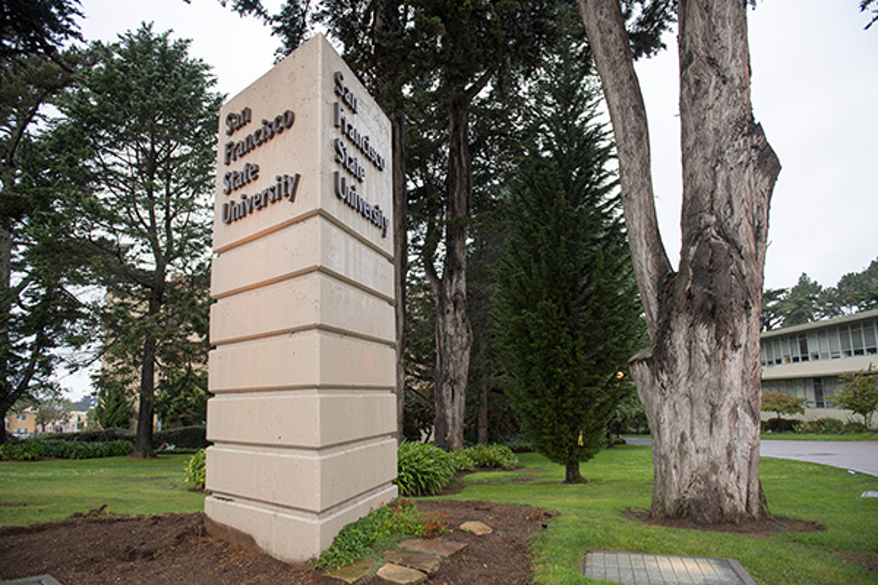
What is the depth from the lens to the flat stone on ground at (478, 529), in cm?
506.4
